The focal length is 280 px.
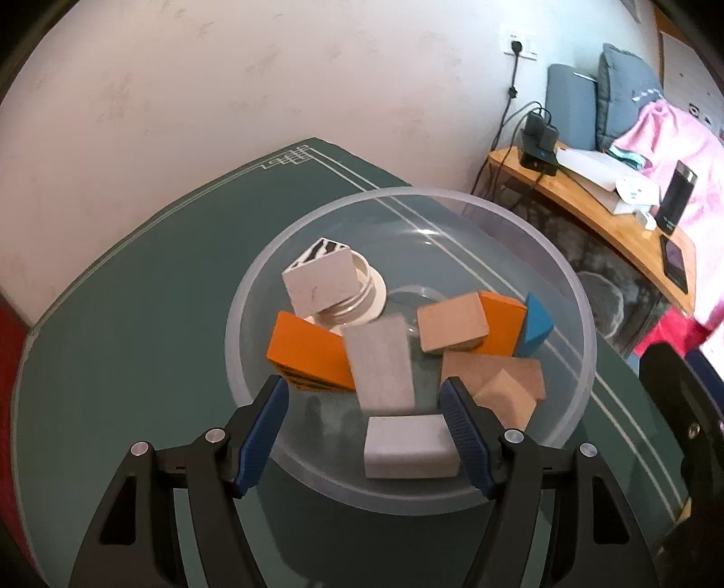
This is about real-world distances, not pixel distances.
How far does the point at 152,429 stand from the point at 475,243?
0.293 m

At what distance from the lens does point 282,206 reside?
0.951 feet

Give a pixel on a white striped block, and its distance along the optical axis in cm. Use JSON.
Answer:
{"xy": [319, 280], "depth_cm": 14.9}

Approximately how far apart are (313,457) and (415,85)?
0.617 metres

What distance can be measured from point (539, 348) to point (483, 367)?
5.3 cm

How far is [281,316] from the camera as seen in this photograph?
0.140 meters

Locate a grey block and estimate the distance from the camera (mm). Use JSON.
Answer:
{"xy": [383, 366], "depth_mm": 138}

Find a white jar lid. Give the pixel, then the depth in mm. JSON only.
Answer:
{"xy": [365, 299], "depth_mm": 173}

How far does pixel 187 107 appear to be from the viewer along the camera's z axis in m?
0.287

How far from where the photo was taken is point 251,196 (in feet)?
1.048

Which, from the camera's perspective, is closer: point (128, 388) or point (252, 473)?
point (252, 473)

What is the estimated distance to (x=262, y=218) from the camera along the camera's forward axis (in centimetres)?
28.2

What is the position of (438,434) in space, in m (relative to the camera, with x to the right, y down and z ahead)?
(0.033, 0.055, 0.108)

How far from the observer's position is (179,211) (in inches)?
13.30

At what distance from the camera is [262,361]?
15.4 centimetres

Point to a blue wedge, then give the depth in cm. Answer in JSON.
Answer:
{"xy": [536, 328], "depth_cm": 13.1}

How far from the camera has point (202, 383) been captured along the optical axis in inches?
6.68

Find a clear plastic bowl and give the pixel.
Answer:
[584,326]

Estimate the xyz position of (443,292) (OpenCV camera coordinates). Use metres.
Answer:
(0.057, -0.010, 0.190)

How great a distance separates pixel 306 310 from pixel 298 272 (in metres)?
0.022

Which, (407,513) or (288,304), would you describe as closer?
(407,513)

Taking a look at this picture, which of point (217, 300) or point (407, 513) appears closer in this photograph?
point (407, 513)
